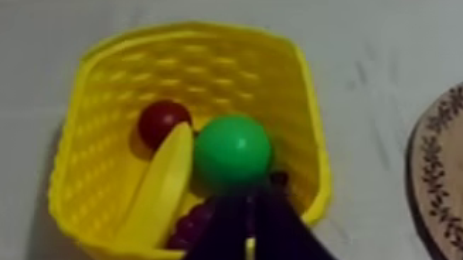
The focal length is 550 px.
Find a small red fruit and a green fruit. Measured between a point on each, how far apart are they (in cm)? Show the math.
Small red fruit: at (163, 122), depth ≈ 47.7 cm
Green fruit: at (231, 150), depth ≈ 43.5 cm
Gap across the image ≈ 6.3 cm
Depth gap = 47.7 - 43.5 = 4.2 cm
Distance = √(gap across the image² + depth gap²) = √(6.3² + 4.2²) = 7.6 cm
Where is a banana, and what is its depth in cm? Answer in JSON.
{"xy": [163, 194], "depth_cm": 41.7}
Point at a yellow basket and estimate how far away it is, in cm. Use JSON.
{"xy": [87, 160], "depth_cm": 41.6}
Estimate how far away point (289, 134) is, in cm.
45.7
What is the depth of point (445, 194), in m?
0.46
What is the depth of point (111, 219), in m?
0.43
